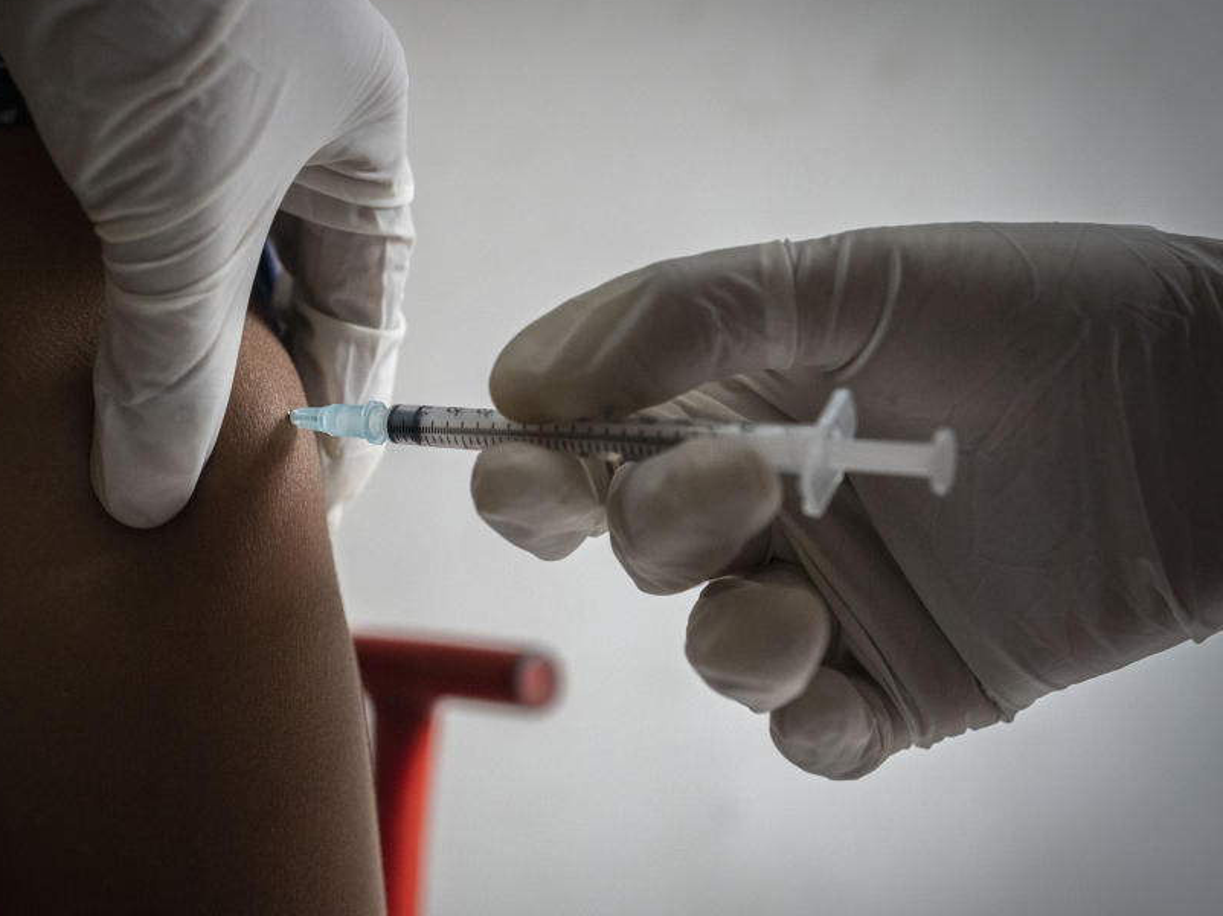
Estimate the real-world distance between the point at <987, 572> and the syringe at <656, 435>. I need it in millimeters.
75
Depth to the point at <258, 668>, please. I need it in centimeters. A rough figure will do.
19
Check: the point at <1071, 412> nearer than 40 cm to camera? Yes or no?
yes
